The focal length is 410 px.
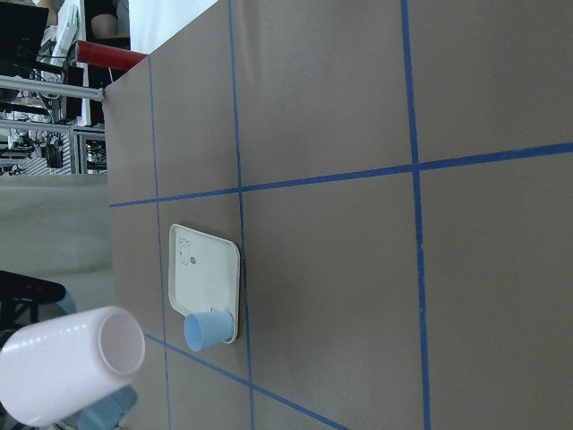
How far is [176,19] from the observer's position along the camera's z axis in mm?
1236

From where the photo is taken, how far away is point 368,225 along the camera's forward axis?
601 mm

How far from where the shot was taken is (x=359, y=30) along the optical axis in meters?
0.597

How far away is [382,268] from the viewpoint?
0.585 m

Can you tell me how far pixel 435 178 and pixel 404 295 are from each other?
0.162 m

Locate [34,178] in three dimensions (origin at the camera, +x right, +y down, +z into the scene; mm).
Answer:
(-1110, -153, 1812)

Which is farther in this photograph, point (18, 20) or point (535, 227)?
point (18, 20)

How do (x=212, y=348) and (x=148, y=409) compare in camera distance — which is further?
(x=148, y=409)

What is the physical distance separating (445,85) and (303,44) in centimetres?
27.6

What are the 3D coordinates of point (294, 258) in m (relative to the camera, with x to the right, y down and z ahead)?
(0.011, 0.079, 0.728)

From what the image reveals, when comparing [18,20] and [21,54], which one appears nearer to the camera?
[18,20]

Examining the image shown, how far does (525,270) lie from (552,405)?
14.2 centimetres

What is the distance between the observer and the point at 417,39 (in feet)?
1.733

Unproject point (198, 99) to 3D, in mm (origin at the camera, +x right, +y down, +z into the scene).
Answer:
(-206, -262, 954)

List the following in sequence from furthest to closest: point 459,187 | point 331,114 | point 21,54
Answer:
point 21,54
point 331,114
point 459,187

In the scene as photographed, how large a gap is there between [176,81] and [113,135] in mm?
483

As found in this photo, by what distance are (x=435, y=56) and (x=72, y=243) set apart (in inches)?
73.21

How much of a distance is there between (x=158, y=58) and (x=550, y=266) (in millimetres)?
1028

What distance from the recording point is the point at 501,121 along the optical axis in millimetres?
456

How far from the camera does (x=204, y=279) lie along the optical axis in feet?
3.166

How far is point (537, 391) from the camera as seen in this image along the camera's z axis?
43.9 centimetres

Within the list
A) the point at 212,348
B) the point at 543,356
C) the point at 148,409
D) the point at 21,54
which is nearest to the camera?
the point at 543,356

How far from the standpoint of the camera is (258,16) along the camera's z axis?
771 millimetres
